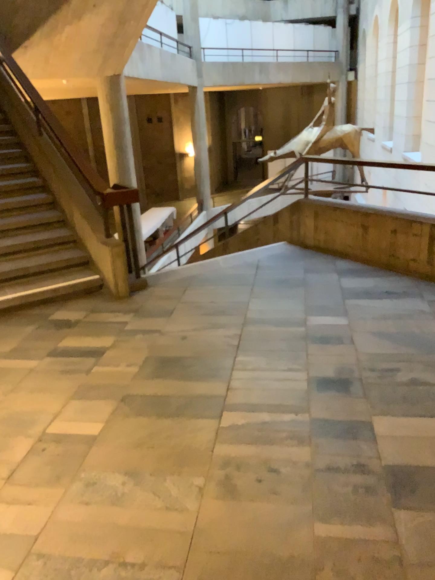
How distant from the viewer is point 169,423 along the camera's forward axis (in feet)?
8.29

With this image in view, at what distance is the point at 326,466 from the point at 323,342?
4.00 feet

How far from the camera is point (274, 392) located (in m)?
2.73

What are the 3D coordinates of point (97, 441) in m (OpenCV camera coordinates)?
(-0.59, 0.79, 2.42)

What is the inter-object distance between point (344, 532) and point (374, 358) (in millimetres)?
1367

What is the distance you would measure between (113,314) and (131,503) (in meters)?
2.11

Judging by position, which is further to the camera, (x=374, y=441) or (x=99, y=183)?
(x=99, y=183)

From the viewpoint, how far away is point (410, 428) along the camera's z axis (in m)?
2.34

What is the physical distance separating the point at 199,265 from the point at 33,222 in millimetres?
1727

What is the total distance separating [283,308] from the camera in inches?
152

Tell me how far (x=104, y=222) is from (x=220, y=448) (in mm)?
2773

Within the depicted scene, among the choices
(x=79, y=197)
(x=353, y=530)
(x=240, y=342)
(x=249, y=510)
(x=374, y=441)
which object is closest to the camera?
(x=353, y=530)

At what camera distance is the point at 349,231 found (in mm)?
4875

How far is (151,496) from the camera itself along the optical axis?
206cm

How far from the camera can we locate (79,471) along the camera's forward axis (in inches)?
87.9

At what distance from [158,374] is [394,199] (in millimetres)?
2755

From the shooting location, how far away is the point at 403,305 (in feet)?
12.2

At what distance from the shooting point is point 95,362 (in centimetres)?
321

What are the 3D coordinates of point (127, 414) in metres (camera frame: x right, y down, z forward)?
(-0.48, 0.71, 2.63)

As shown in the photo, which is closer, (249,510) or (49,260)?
(249,510)

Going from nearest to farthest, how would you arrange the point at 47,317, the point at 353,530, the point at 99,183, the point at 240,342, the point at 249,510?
the point at 353,530 → the point at 249,510 → the point at 240,342 → the point at 47,317 → the point at 99,183

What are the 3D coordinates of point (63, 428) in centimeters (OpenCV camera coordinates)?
(-80, 76, 254)
